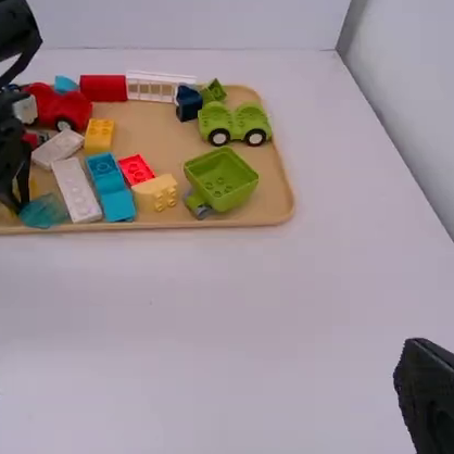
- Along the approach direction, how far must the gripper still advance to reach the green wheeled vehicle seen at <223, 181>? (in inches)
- ~15.0 in.
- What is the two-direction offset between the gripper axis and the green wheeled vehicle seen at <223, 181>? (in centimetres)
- Right 3.0 cm, then down 11.2 cm.
